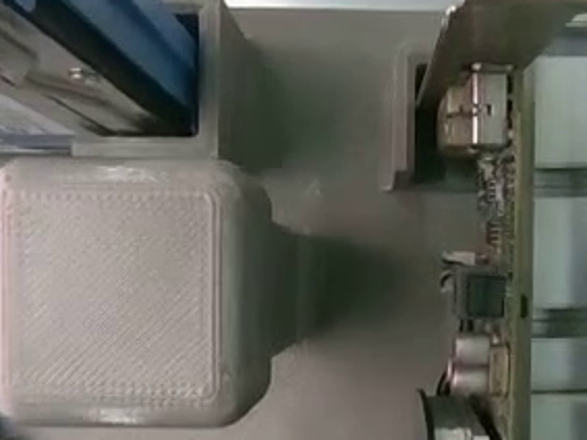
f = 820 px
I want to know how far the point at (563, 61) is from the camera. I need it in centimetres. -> 22.7
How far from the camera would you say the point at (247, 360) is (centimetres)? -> 8.9
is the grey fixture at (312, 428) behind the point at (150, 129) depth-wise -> yes
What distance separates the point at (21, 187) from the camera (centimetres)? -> 9.0
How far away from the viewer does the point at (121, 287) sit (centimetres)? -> 8.8
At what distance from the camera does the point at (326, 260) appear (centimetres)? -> 22.6
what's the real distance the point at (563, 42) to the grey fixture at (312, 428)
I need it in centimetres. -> 12.9
